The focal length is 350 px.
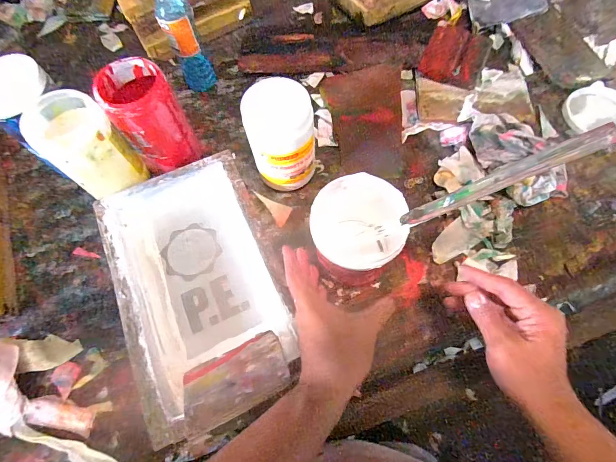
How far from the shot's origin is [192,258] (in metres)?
0.530

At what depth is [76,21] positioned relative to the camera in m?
0.770

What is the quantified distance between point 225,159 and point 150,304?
0.243m

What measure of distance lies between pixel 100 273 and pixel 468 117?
0.639 m

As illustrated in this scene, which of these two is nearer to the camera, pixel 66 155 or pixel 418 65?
pixel 66 155

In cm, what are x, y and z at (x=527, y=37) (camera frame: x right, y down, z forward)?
(41.2, -36.3, 64.9)

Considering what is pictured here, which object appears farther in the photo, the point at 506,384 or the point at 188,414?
the point at 188,414

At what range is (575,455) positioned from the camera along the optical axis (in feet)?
0.979

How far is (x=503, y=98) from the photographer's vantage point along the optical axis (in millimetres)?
601

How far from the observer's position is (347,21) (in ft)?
2.327

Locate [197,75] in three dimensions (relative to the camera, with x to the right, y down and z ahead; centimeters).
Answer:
(-21.2, -30.0, 66.8)

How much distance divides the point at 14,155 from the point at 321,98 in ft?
1.811

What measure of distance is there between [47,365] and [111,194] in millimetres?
246

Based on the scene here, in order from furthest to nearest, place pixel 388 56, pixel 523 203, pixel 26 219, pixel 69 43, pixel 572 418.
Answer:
pixel 69 43
pixel 388 56
pixel 26 219
pixel 523 203
pixel 572 418

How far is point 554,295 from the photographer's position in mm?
491

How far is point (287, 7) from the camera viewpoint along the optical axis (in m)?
0.758

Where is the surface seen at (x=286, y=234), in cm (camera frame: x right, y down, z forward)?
(-3.2, 0.5, 53.0)

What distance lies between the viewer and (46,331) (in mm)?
497

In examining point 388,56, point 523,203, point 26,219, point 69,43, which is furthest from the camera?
point 69,43

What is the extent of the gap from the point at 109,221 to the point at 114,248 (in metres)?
0.048

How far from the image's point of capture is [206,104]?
2.180 feet

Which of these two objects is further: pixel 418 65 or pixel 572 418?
pixel 418 65

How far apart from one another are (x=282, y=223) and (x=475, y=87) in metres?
0.414
